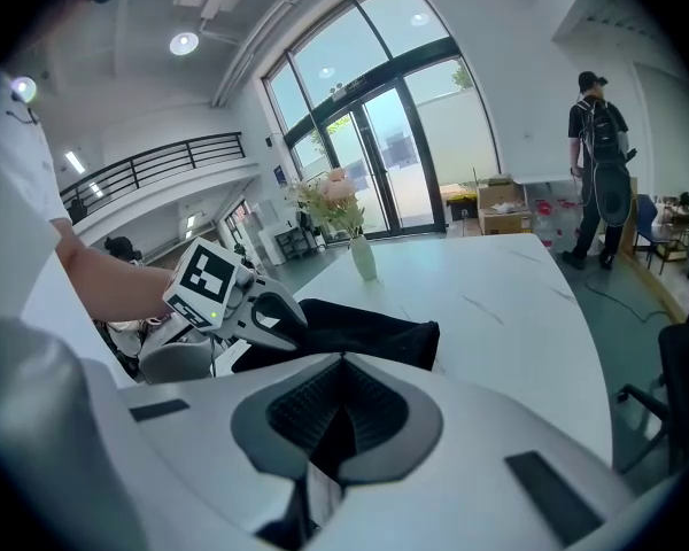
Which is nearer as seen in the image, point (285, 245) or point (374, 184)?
point (374, 184)

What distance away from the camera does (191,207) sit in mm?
3249

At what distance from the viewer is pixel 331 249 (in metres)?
3.722

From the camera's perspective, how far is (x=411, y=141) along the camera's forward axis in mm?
2112

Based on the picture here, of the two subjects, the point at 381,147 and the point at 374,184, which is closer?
the point at 381,147

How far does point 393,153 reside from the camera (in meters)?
2.365

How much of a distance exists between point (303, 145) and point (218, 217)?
345.8 cm

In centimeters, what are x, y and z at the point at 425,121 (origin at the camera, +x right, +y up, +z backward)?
(116.7, 220.1, -182.6)

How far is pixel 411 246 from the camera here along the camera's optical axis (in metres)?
0.589

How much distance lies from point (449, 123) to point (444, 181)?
33.71 inches

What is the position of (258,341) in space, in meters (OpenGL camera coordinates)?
(-0.112, -0.087, -0.208)

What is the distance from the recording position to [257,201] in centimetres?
399.8

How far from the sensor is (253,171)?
3430 mm

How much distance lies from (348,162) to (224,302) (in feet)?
11.192

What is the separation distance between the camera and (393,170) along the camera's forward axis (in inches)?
99.44

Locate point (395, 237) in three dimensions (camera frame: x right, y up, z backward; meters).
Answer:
(0.941, 0.705, -3.075)

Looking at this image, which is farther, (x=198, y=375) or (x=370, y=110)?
(x=370, y=110)

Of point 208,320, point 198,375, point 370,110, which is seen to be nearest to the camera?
point 208,320

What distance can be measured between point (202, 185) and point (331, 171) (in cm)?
385.8

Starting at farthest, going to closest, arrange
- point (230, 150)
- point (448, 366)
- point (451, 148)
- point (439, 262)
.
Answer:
point (230, 150)
point (451, 148)
point (439, 262)
point (448, 366)

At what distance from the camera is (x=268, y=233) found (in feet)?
12.743

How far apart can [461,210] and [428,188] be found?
0.641 m

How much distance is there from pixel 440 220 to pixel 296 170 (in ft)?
10.032
